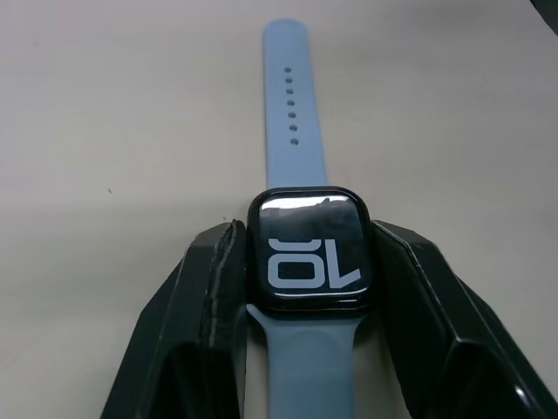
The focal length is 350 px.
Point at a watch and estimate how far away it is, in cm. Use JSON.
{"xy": [310, 275], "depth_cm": 8.5}
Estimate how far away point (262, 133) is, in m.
0.128
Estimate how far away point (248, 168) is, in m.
0.119
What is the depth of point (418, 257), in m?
0.071
